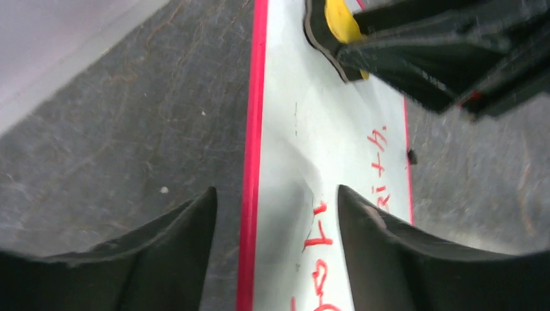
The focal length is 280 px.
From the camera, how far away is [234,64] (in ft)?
1.160

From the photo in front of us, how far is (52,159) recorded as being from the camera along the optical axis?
27.8 cm

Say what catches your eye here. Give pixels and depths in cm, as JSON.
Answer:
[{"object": "grey desk", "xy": [97, 129], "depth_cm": 29.4}]

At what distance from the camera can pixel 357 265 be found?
0.109 m

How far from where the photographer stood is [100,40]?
1.023ft

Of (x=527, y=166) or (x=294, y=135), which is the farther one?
(x=527, y=166)

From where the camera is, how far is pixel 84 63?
30.3 cm

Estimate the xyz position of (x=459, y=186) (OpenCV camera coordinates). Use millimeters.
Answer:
(278, 47, 430)

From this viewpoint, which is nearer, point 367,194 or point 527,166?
point 367,194

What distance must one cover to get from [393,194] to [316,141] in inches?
6.47

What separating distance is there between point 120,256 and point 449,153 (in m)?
0.480

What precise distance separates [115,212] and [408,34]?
0.301 m

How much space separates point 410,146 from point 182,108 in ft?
1.060

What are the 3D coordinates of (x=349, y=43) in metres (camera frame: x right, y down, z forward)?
(0.045, -0.073, 0.181)

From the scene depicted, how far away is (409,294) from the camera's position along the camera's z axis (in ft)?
0.216

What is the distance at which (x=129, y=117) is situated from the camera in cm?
30.6

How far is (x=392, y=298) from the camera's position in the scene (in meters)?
0.076

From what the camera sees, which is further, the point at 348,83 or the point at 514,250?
the point at 514,250
